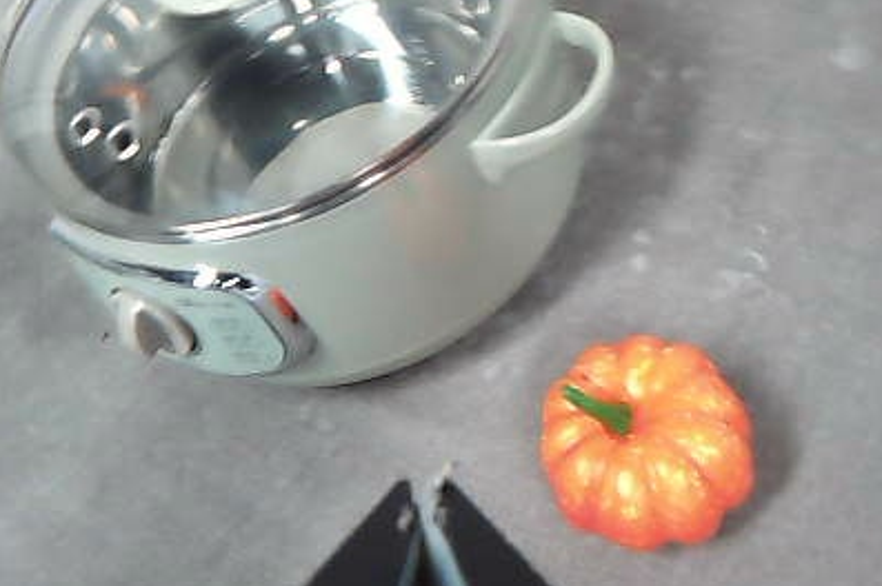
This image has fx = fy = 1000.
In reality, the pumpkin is 3.1 inches wide.
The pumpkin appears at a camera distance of 14.4 inches.
